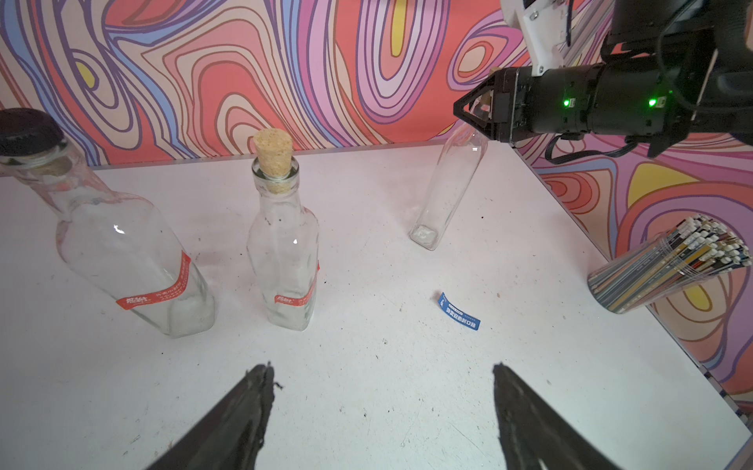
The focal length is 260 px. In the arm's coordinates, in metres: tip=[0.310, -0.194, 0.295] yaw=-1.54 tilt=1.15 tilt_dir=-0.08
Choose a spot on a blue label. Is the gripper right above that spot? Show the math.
Blue label: pixel (459, 317)
Where the gripper would land: (321, 431)
Offset right in the image: about 0.203 m
Offset up in the image: about 0.143 m
Image right, in the arm's axes = (cos(yaw), sin(yaw)) = (cos(-1.54), sin(-1.54)) = (0.031, -1.000)
Image up, in the arm's axes = (-sin(yaw), cos(yaw)) = (1.000, 0.031)
Move = offset right * image right + offset up * image up = 0.203 * (0.031, -1.000) + 0.143 * (1.000, 0.031) = (0.149, -0.199) m
Goal = tip + move = (0.310, -0.194) + (0.149, -0.199) = (0.459, -0.393) m
Distance to move = sqrt(0.149^2 + (-0.199)^2) = 0.249 m
Lined up (within 0.02 m)? 0.249 >= 0.02, so no
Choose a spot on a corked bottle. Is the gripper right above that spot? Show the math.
Corked bottle: pixel (282, 252)
Where the gripper would land: (321, 431)
Offset right in the image: about -0.059 m
Offset up in the image: about 0.104 m
Image right, in the arm's axes = (cos(yaw), sin(yaw)) = (cos(-1.54), sin(-1.54)) = (0.031, -1.000)
Image up, in the arm's axes = (-sin(yaw), cos(yaw)) = (1.000, 0.031)
Move = offset right * image right + offset up * image up = -0.059 * (0.031, -1.000) + 0.104 * (1.000, 0.031) = (0.102, 0.062) m
Goal = tip + move = (0.310, -0.194) + (0.102, 0.062) = (0.412, -0.132) m
Distance to move = sqrt(0.102^2 + 0.062^2) = 0.119 m
Lined up (within 0.02 m)? 0.119 >= 0.02, so no
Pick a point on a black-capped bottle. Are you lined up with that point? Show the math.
Black-capped bottle: pixel (122, 252)
Where the gripper would land: (321, 431)
Offset right in the image: about -0.173 m
Offset up in the image: about 0.092 m
Image right, in the arm's axes = (cos(yaw), sin(yaw)) = (cos(-1.54), sin(-1.54)) = (0.031, -1.000)
Image up, in the arm's axes = (-sin(yaw), cos(yaw)) = (1.000, 0.031)
Move = offset right * image right + offset up * image up = -0.173 * (0.031, -1.000) + 0.092 * (1.000, 0.031) = (0.087, 0.176) m
Goal = tip + move = (0.310, -0.194) + (0.087, 0.176) = (0.397, -0.018) m
Distance to move = sqrt(0.087^2 + 0.176^2) = 0.196 m
Lined up (within 0.02 m)? 0.196 >= 0.02, so no
